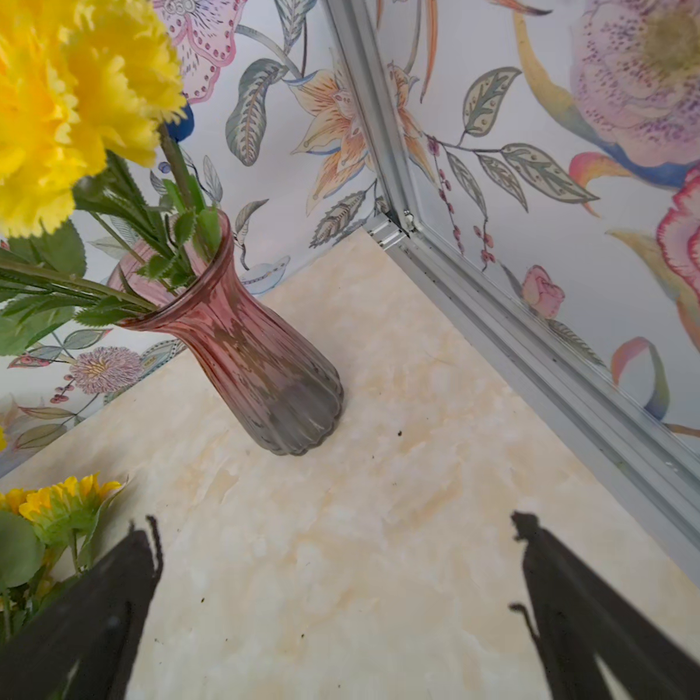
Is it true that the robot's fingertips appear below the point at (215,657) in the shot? No.
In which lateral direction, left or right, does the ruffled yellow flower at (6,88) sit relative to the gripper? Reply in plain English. Left, judging by the image.
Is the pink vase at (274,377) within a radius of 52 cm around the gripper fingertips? yes
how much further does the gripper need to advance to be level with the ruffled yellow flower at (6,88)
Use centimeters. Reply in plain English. Approx. 3.5 cm.
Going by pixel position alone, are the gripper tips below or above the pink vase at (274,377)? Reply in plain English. The gripper tips appear below the pink vase at (274,377) in the image.
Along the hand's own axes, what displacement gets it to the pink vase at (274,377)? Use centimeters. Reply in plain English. Move the gripper 5.3 cm to the left, 8.1 cm down and 20.5 cm forward.
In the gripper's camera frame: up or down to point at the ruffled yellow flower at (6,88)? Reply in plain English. In the picture, up.
